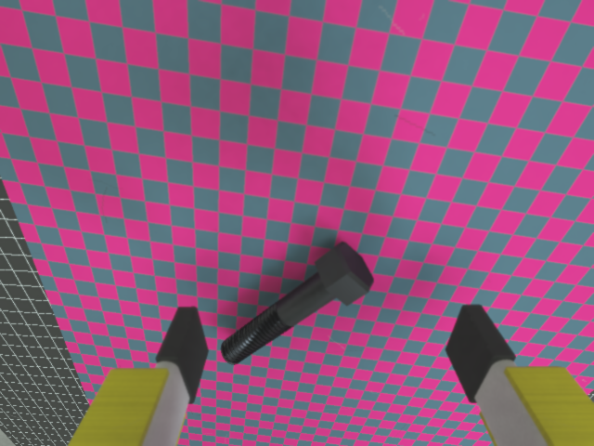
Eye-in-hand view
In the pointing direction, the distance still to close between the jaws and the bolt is 2.6cm.
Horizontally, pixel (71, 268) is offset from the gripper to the left.
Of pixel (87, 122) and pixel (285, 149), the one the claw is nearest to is pixel (285, 149).
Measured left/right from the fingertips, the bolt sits 0.8cm to the left.
